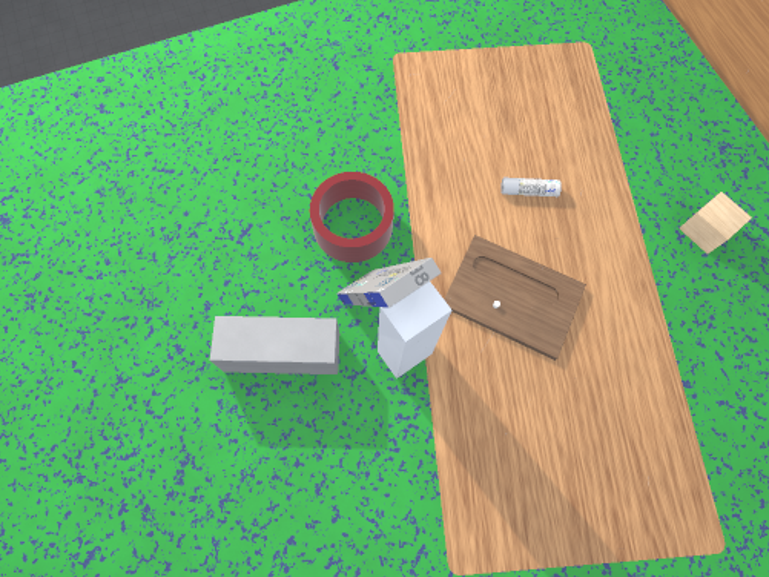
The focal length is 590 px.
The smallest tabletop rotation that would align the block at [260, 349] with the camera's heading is 87 deg.
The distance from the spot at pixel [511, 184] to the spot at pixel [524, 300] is 14.5 centimetres.
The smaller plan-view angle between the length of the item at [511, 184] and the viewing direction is 89 deg.
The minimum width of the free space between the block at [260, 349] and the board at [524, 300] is 12.2 centimetres.
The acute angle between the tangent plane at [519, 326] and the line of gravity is 90 deg.
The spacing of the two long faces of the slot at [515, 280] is 2.3 centimetres.
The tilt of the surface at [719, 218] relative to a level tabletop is 1 deg.
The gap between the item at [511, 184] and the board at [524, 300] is 6.8 centimetres.
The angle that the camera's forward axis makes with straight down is 18 deg.
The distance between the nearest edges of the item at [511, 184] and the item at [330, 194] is 14.2 centimetres.
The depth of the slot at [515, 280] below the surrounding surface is 0.4 centimetres.
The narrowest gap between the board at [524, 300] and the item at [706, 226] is 14.9 centimetres.
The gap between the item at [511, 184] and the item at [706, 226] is 15.1 centimetres.
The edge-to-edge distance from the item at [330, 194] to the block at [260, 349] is 8.8 centimetres.
